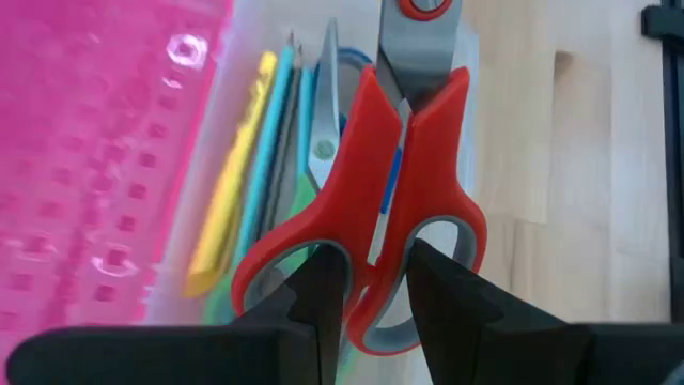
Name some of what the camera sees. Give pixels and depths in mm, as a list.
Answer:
- handles (381,266): 99 mm

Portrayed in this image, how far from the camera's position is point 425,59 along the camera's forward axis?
80 millimetres

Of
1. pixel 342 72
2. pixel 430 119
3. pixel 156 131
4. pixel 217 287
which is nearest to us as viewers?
pixel 430 119

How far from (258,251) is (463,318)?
0.184ft

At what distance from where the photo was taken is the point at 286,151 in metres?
0.183

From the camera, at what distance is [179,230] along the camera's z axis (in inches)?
6.18

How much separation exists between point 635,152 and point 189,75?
0.293 meters

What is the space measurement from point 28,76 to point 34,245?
0.289ft

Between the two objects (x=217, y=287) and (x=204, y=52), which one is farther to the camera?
(x=204, y=52)

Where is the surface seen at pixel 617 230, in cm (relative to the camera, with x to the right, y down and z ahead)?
(17.5, 2.3, 22.0)

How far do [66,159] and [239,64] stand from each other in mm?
99

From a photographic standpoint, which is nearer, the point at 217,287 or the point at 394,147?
the point at 394,147

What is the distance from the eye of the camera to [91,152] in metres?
0.174

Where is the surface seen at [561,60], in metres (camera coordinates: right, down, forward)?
(0.154, -0.096, 0.243)

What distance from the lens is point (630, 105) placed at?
0.245m

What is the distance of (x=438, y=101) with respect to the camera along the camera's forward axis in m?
0.083

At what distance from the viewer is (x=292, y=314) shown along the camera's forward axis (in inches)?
2.43

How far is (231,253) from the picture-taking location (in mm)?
166
